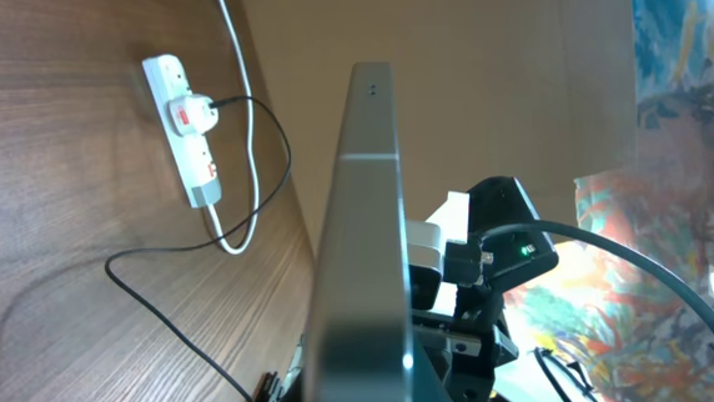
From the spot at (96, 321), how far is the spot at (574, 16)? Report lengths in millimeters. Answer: Approx. 927 mm.
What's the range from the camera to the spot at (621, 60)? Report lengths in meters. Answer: Approx. 0.802 m.
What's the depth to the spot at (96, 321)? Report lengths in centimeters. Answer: Approx. 38.7 cm.
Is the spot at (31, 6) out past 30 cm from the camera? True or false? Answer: True.
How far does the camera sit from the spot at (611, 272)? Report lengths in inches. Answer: Approx. 110.2 in.
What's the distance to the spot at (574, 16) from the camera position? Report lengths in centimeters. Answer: Approx. 78.6 cm.
